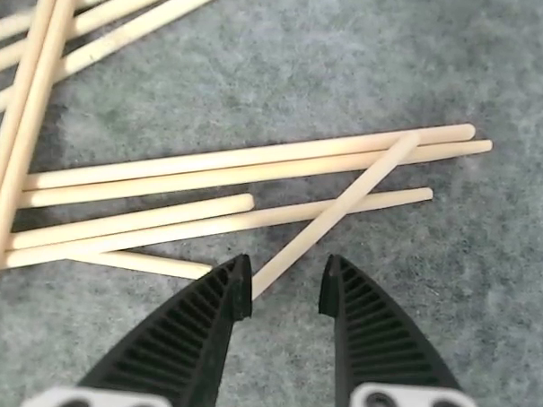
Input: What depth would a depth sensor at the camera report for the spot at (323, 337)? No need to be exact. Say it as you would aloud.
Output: Fourteen centimetres.
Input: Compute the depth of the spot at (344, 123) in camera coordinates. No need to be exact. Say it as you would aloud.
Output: Fourteen centimetres.
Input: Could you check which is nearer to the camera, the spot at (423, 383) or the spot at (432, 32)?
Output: The spot at (423, 383).
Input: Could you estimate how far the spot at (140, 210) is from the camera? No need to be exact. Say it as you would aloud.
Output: Fourteen centimetres.
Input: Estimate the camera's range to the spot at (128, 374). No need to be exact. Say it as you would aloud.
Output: Eight centimetres.
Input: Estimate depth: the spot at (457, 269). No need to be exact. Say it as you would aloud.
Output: Fourteen centimetres.
